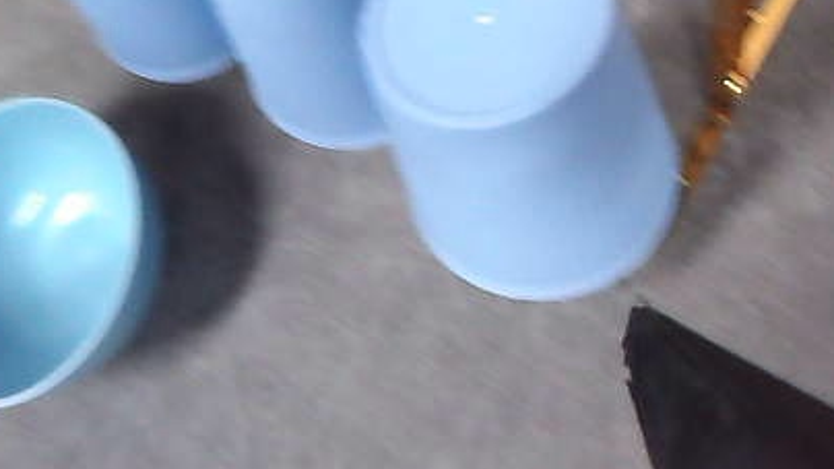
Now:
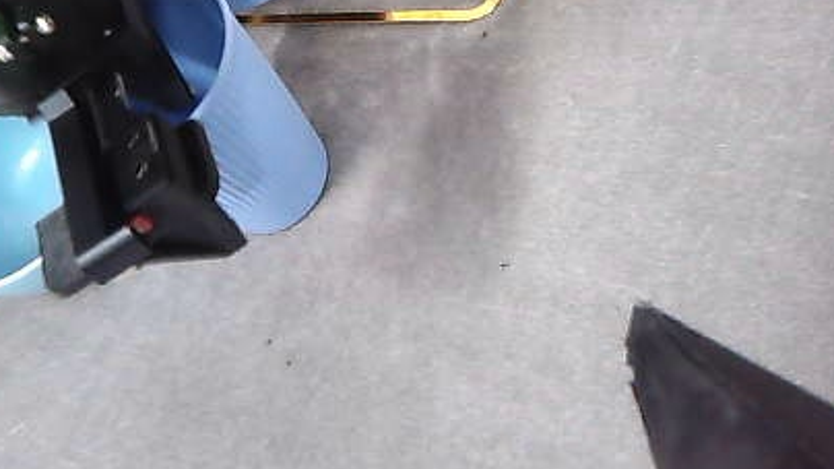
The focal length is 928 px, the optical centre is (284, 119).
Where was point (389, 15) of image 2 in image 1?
hidden
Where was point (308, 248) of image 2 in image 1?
[331, 452]
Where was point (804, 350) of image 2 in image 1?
out of view
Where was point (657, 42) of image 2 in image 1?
out of view
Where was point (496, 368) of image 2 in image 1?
out of view
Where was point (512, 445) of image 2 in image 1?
out of view
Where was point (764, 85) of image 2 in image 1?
out of view
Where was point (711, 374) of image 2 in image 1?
on the gripper
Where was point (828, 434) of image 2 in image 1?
on the gripper
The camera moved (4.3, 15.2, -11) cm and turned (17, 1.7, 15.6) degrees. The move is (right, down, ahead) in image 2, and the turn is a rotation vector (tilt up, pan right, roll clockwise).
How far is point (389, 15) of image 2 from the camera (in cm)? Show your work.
Same point in image 1: hidden, so can't triangulate
Depth ≈ 43.7 cm
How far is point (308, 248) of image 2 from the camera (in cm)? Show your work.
Same point in image 1: (331, 452)
Lens distortion: small
Corrected for the turn = (331, 452) rotated by (-17, -1.7, -15.6) degrees = (453, 779)
Parallax in y = 779 − 248 = 531 px
Pixels from centre = 779 − 119 = 660 px
Depth = (focal length × move down − pixels from centre × move ahead) / parallax = (928 × 15.2 − 660 × (-11)) / 531 = (14105.6 − (-7260)) / 531 = 21365.6 / 531 = 40.2 cm
